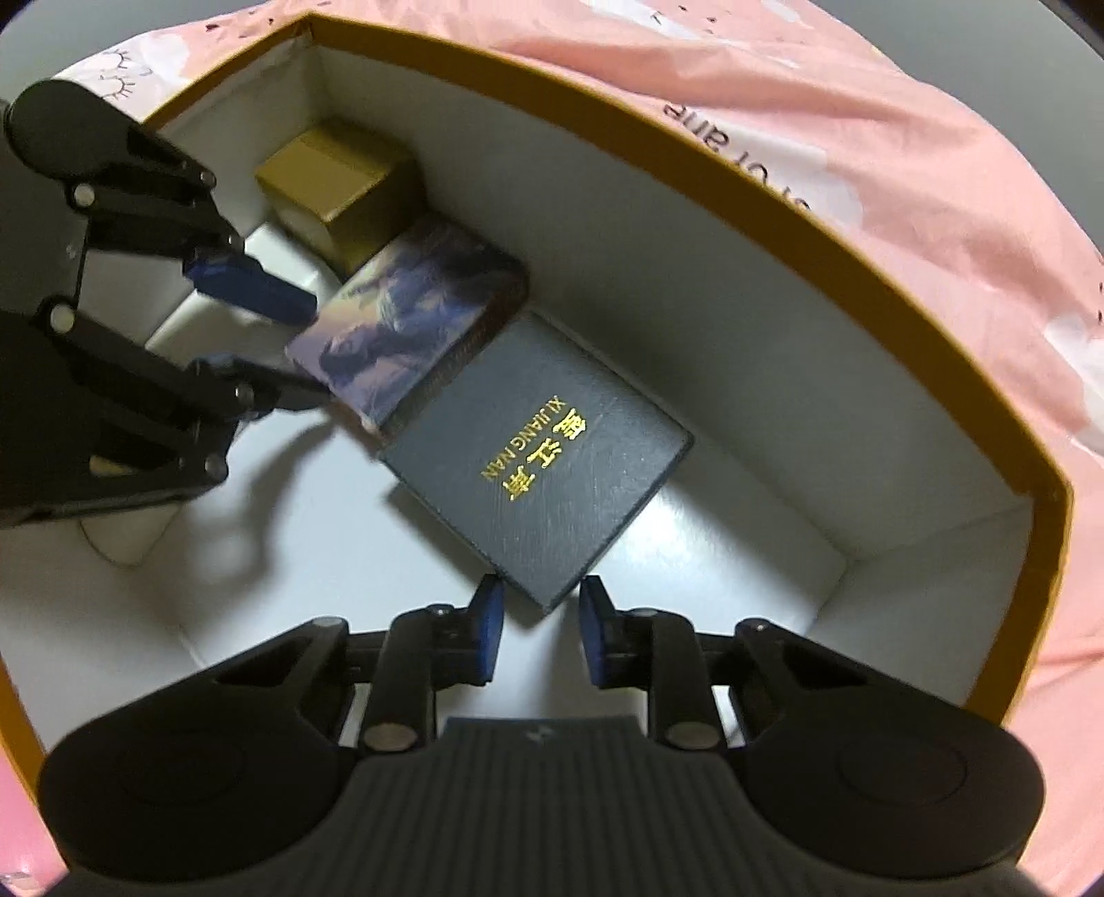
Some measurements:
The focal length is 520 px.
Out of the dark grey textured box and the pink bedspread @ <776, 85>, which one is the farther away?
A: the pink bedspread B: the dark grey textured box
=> A
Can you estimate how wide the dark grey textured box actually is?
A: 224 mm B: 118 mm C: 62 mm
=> C
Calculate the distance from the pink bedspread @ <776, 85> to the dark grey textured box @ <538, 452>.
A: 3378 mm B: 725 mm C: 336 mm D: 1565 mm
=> C
